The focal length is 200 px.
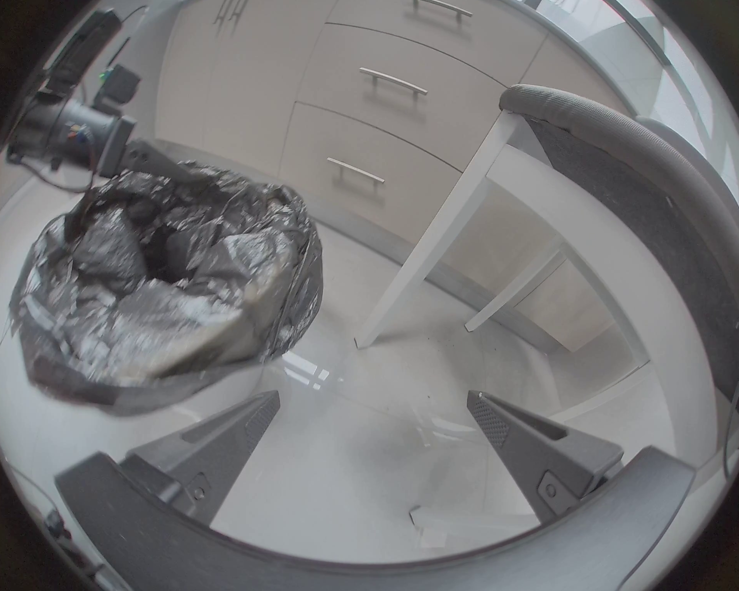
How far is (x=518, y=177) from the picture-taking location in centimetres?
13.1

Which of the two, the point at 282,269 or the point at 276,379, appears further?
the point at 276,379

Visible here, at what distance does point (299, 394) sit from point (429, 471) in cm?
26.3

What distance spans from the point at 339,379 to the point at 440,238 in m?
0.275

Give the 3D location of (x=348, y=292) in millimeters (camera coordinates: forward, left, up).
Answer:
(478, 51, 7)

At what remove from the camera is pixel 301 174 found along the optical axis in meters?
0.487

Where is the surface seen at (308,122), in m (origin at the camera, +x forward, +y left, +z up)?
(0.390, 0.153, 0.432)

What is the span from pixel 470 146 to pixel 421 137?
108mm

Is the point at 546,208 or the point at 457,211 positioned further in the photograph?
the point at 457,211

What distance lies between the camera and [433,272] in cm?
62.1

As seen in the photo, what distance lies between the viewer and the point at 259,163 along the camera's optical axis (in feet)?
1.591

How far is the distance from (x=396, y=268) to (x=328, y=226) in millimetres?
263

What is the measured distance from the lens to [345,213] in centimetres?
59.0

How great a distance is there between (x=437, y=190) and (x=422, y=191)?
0.036m

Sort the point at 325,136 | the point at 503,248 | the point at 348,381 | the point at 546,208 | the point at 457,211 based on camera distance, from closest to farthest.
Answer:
the point at 546,208
the point at 457,211
the point at 348,381
the point at 325,136
the point at 503,248

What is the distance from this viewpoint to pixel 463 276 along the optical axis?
1.809 feet

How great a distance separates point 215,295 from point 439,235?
0.214 meters

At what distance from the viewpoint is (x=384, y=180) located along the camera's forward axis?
0.429 m

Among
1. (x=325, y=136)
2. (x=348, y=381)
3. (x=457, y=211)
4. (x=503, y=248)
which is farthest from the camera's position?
(x=503, y=248)

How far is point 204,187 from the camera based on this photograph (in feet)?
0.520

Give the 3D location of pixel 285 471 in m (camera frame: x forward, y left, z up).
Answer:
(0.207, 0.115, -0.242)

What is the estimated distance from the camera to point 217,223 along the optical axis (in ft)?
0.499

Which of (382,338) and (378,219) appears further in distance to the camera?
(378,219)
